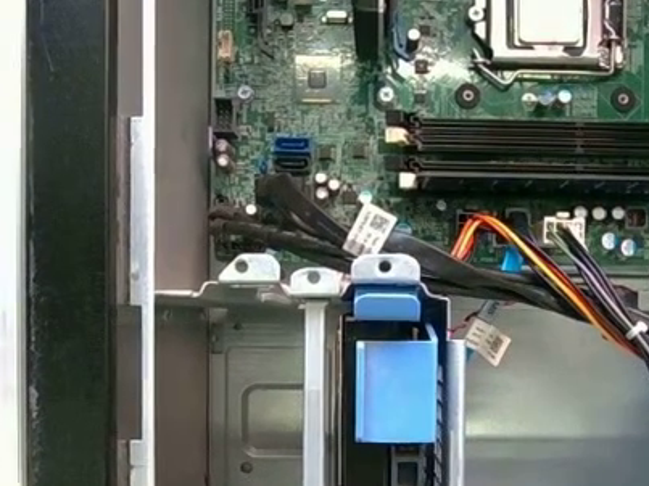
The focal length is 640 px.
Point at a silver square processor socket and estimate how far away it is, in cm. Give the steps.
Position in the image: (549, 5)
Opposite edges: (516, 12), (583, 12)
Size in the image = 583 − 516 = 67 px
True size ≈ 3.3 cm
Depth = focal length × true size ÷ size in the image = 640 × 3.3 ÷ 67 = 31.5 cm
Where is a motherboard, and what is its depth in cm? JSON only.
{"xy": [535, 86], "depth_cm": 30.3}
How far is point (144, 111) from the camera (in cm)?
14.9
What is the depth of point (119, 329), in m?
0.147
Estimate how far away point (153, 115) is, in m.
0.150
